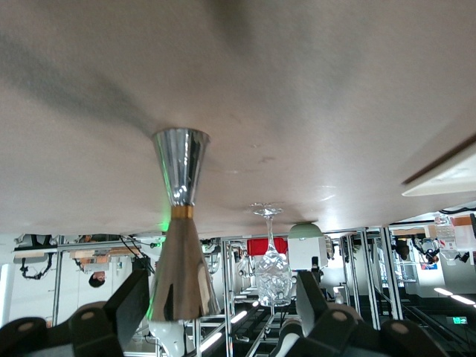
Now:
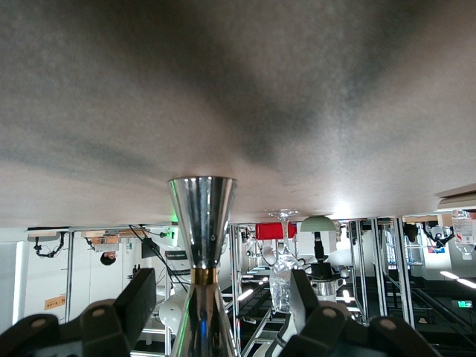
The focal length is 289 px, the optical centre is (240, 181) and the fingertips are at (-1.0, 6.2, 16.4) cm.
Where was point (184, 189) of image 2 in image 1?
[165, 138]
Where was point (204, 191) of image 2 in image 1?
[182, 139]
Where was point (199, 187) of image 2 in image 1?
[178, 135]
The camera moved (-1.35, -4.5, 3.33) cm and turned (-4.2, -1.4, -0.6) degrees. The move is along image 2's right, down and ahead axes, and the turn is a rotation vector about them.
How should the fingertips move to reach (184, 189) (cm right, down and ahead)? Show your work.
In image 1: (165, 138)
Lens distortion: small
Corrected for the turn = (165, 138) rotated by (4.2, 1.4, 0.6) degrees = (172, 116)
Parallax in y = 116 − 189 = -73 px
Pixels from centre = 116 − 181 = -65 px
Depth = (focal length × move down − pixels from centre × move ahead) ÷ parallax = (289 × (-4.5) − (-65) × 3.33) ÷ (-73) = (-1300.5 − (-216.45)) ÷ (-73) = -1084.05 ÷ (-73) = 14.8 cm
Right of the camera = (x − centre x) × depth ÷ focal length = (184 − 240) × 14.8 ÷ 289 = -2.9 cm
Down from the camera = (y − centre y) × depth ÷ focal length = (189 − 181) × 14.8 ÷ 289 = 0.4 cm
From the fingertips = (right, down, depth) − fingertips = (-2.9, 0.4, 14.8) − (-1.0, 6.2, 16.4) = (-1.9, -5.8, -1.6) cm
Between the fingers? no
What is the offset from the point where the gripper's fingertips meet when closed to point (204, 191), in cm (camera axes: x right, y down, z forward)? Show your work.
In image 1: (182, 139)
Lens distortion: small
Corrected for the turn = (182, 139) rotated by (4.2, 1.4, 0.6) degrees = (189, 117)
Parallax in y = 117 − 191 = -74 px
Pixels from centre = 117 − 181 = -64 px
Depth = (focal length × move down − pixels from centre × move ahead) ÷ parallax = (289 × (-4.5) − (-64) × 3.33) ÷ (-74) = (-1300.5 − (-213.12)) ÷ (-74) = -1087.38 ÷ (-74) = 14.7 cm
Right of the camera = (x − centre x) × depth ÷ focal length = (204 − 240) × 14.7 ÷ 289 = -1.8 cm
Down from the camera = (y − centre y) × depth ÷ focal length = (191 − 181) × 14.7 ÷ 289 = 0.5 cm
From the fingertips = (right, down, depth) − fingertips = (-1.8, 0.5, 14.7) − (-1.0, 6.2, 16.4) = (-0.8, -5.7, -1.7) cm
Between the fingers? no
